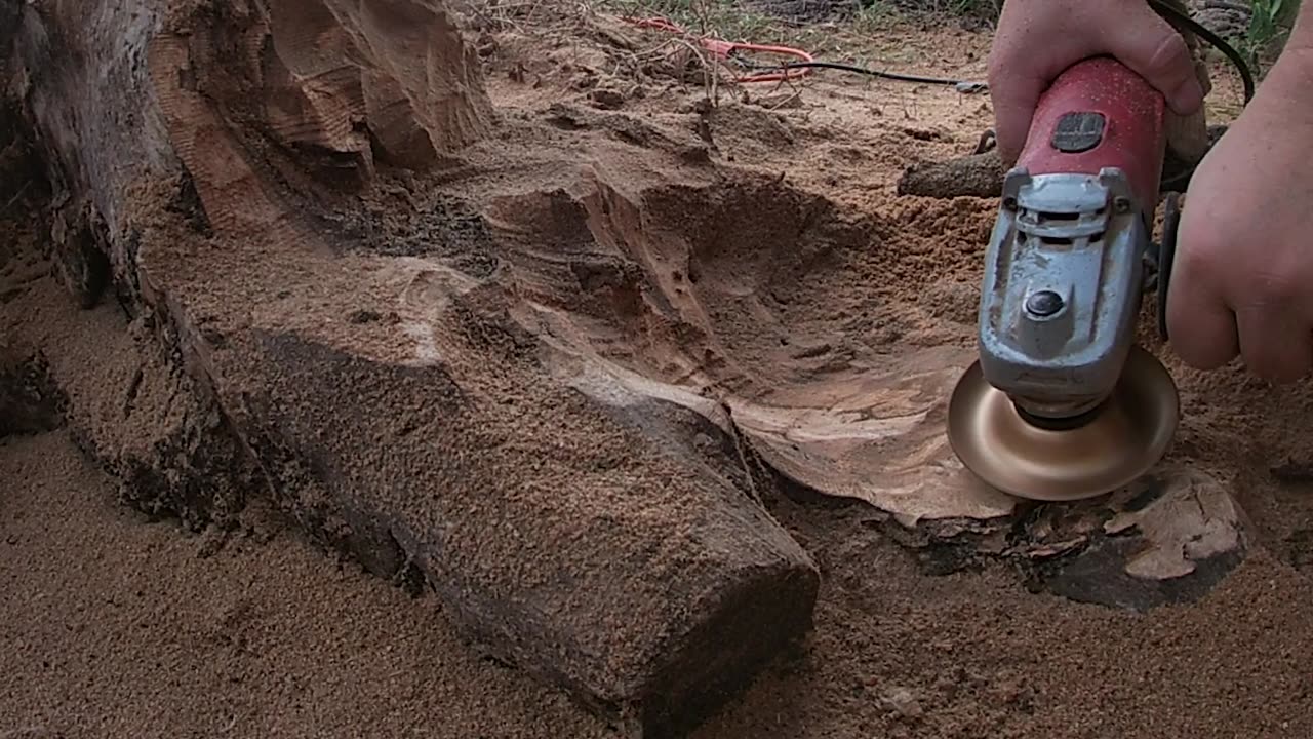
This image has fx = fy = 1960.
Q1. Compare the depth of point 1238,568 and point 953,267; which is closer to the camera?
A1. point 1238,568

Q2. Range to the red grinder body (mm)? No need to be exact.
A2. ~1020mm

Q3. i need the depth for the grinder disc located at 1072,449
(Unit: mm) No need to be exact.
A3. ~971mm

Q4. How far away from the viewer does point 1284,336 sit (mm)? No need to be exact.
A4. ~894mm

